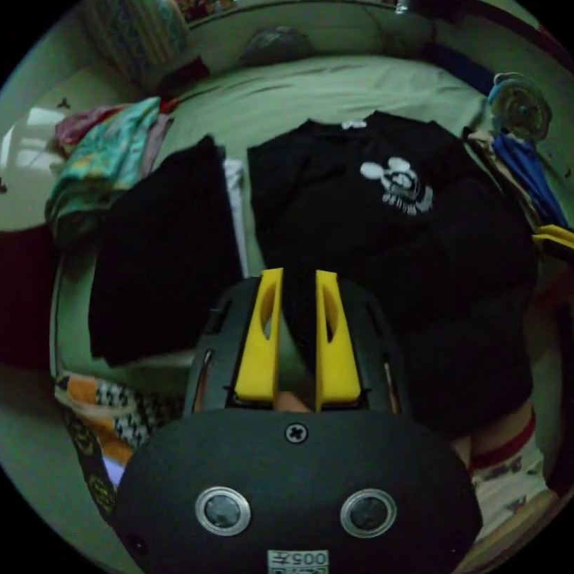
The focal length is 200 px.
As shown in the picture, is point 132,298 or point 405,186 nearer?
point 132,298

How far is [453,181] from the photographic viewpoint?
0.295 m

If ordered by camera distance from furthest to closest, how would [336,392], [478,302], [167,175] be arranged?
1. [167,175]
2. [478,302]
3. [336,392]

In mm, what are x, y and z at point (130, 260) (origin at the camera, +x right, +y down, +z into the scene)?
(-251, -41, 259)

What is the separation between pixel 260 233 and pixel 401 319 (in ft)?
0.872

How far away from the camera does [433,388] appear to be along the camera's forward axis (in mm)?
231

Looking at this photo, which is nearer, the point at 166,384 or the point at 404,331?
the point at 404,331

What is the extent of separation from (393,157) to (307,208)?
9.34 inches

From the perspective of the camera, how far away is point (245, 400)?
6.4 centimetres

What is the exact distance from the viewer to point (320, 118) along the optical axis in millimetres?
401

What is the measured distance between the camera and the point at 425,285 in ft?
0.870

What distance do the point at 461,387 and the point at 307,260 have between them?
334 mm

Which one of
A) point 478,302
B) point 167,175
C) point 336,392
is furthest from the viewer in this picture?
point 167,175

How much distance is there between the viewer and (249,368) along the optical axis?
0.071 metres

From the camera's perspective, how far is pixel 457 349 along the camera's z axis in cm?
23.3

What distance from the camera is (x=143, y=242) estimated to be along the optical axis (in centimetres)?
26.5

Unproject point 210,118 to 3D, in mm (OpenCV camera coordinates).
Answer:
(-286, -596, 526)

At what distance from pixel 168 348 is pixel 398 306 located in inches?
14.35

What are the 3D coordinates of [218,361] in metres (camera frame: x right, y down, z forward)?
(-0.027, 0.029, 0.072)

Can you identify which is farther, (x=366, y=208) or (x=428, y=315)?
(x=366, y=208)

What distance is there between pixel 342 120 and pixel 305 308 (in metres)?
0.485

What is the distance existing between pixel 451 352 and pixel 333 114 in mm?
611

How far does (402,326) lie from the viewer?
10.32 inches
